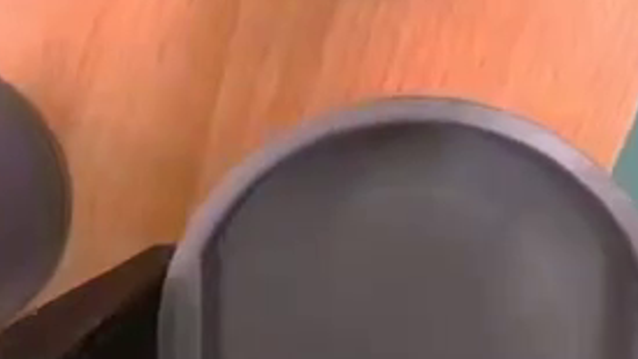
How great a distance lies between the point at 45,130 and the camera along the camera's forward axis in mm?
179

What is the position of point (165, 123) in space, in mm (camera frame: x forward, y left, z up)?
(177, 36, 13)

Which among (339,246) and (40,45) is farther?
(40,45)

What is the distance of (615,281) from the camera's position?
0.09m

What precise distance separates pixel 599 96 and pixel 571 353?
0.284 feet

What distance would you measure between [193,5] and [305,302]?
9.6cm

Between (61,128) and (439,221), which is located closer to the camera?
(439,221)

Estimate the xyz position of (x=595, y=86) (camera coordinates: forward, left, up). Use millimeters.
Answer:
(165, -62, 21)

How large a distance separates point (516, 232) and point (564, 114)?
8.1cm

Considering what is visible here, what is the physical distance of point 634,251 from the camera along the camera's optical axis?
0.09 meters

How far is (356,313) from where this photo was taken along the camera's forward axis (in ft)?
0.33

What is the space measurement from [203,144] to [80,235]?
0.124 ft

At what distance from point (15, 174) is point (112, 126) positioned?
2.7 cm

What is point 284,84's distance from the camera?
0.17 m

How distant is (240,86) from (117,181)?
0.04 metres

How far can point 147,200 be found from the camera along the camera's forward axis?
0.18m

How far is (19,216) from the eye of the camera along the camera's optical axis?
0.16 meters

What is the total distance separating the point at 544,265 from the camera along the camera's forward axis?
0.10 metres

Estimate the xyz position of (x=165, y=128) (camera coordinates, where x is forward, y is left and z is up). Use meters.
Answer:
(0.177, 0.036, 0.012)

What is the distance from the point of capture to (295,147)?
8.9cm
